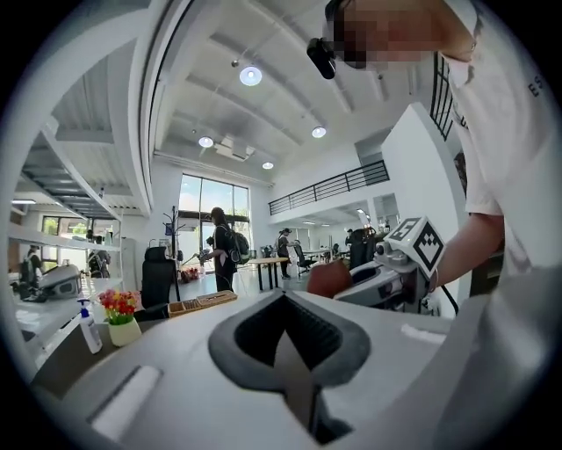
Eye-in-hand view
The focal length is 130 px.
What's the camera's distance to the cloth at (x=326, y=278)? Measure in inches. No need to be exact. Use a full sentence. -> The z-distance from the camera to the cloth at (x=326, y=278) is 8 inches.
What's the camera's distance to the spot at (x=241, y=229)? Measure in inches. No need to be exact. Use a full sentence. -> The z-distance from the camera to the spot at (x=241, y=229) is 274 inches.
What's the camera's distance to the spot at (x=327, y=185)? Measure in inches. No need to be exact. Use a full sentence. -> The z-distance from the camera to the spot at (x=327, y=185) is 213 inches.
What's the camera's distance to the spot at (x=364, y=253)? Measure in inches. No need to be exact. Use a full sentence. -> The z-distance from the camera to the spot at (x=364, y=253) is 62 inches.
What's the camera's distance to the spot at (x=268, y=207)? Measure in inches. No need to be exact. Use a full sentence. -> The z-distance from the camera to the spot at (x=268, y=207) is 316 inches.
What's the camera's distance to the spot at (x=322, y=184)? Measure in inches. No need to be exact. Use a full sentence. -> The z-distance from the camera to the spot at (x=322, y=184) is 220 inches.
